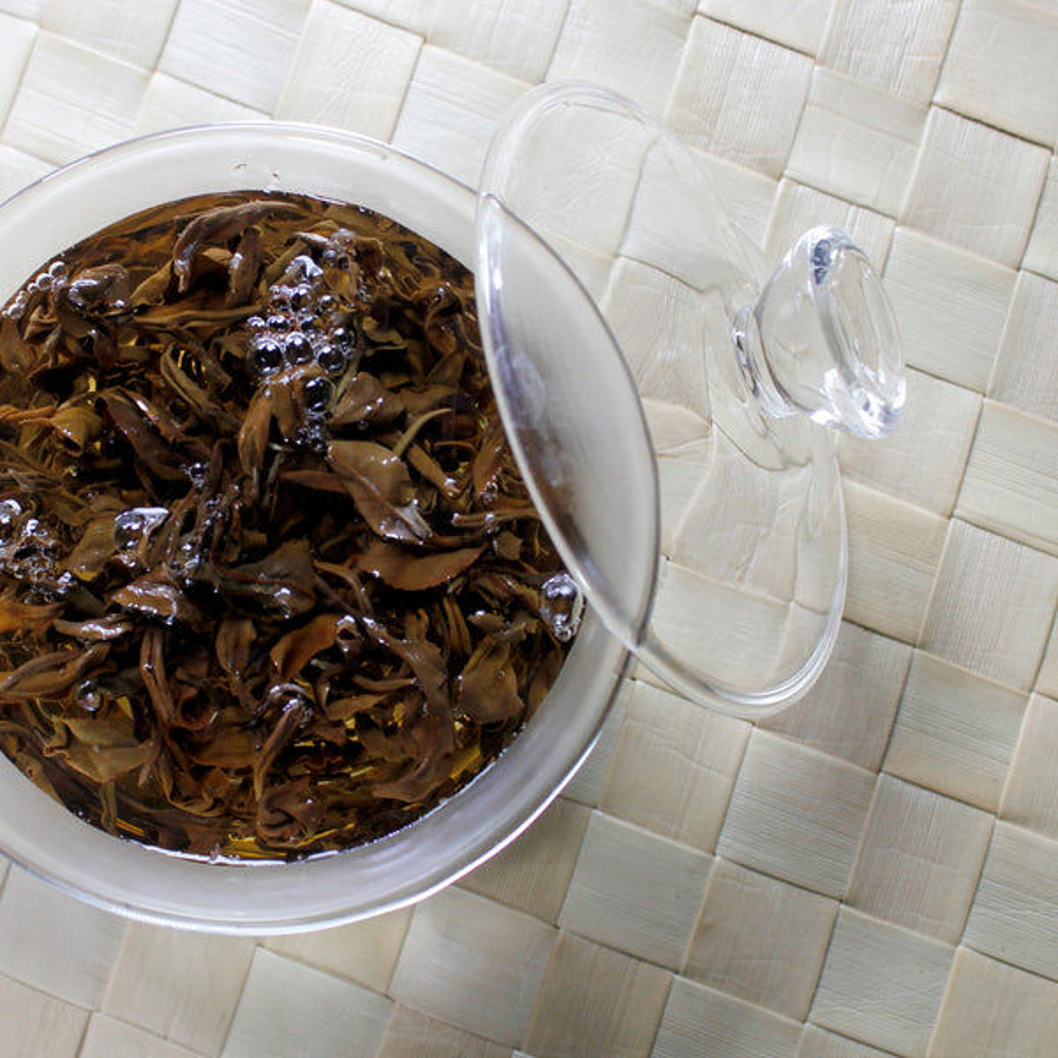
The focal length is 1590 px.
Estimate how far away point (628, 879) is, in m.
0.250
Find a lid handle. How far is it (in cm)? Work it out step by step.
Position in the image: (824, 339)
Edges: (797, 242), (850, 432)
Size in the image = √((850 − 797)² + (432 − 242)²) = 197 px
Real size ≈ 2.5 cm
Depth = focal length × real size / size in the image = 1590 × 2.5 / 197 = 20.2 cm
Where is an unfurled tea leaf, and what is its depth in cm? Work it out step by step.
Position in the image: (379, 489)
Edges: (341, 441), (420, 540)
Size in the image = √((420 − 341)² + (540 − 441)²) = 127 px
Real size ≈ 1.5 cm
Depth = focal length × real size / size in the image = 1590 × 1.5 / 127 = 18.8 cm
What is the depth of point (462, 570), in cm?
19.0
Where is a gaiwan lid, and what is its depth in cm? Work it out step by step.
Position in the image: (678, 392)
Edges: (561, 85), (794, 699)
Size in the image = √((794 − 561)² + (699 − 85)²) = 657 px
Real size ≈ 8.3 cm
Depth = focal length × real size / size in the image = 1590 × 8.3 / 657 = 20.1 cm
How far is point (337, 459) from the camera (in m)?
0.187
